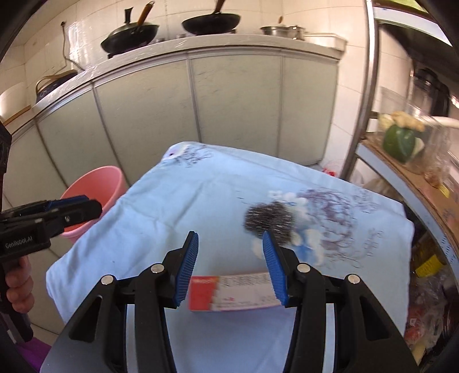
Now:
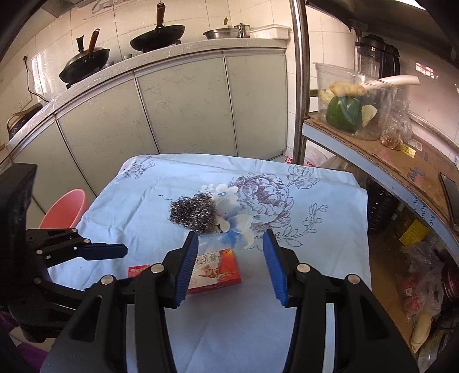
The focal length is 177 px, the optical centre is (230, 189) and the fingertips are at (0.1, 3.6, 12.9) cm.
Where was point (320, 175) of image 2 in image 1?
[378, 201]
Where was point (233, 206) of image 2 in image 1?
[303, 219]
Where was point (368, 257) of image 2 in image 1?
[407, 285]
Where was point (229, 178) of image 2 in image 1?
[298, 188]
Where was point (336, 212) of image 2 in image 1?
[388, 239]
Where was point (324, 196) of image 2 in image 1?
[380, 223]
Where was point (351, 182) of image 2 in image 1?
[401, 212]
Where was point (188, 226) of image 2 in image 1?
[260, 235]
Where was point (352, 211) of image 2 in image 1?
[400, 241]
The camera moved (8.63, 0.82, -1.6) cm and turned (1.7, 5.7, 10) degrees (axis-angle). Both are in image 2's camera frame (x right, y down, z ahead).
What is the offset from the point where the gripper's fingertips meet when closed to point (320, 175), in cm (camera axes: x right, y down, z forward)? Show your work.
Match in image 1: (378, 201)
Lens distortion: too large to triangulate
Estimated depth ≈ 27.0 cm
Right of the camera ≈ 15.2 cm
Down from the camera ≈ -2.4 cm
From the fingertips = (right, down, depth) - fingertips = (15.2, -2.4, 27.0) - (0.1, 3.6, 12.9) = (15.1, -6.0, 14.1) cm
Between the fingers? no
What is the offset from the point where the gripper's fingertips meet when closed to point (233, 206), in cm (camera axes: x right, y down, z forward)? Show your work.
Match in image 1: (303, 219)
Lens distortion: too large to triangulate
Estimated depth ≈ 27.1 cm
Right of the camera = (x - centre x) · depth / focal length = (233 - 230) · 27.1 / 177 = 0.5 cm
Down from the camera = (y - centre y) · depth / focal length = (206 - 189) · 27.1 / 177 = 2.6 cm
From the fingertips = (right, down, depth) - fingertips = (0.5, 2.6, 27.1) - (0.1, 3.6, 12.9) = (0.4, -1.0, 14.2) cm
Between the fingers? no
